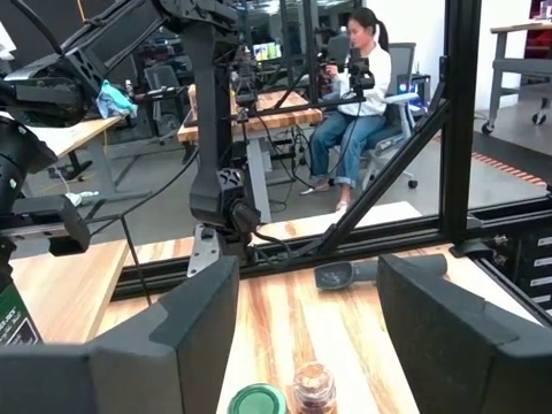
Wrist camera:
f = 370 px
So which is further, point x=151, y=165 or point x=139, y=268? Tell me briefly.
My answer is point x=151, y=165.
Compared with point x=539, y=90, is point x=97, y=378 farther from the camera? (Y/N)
N.
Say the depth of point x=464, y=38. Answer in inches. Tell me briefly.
Close to 19.2 inches.
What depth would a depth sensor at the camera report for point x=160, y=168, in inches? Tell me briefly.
It's 172.8 inches away.
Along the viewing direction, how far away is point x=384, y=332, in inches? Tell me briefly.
Estimated at 18.4 inches.
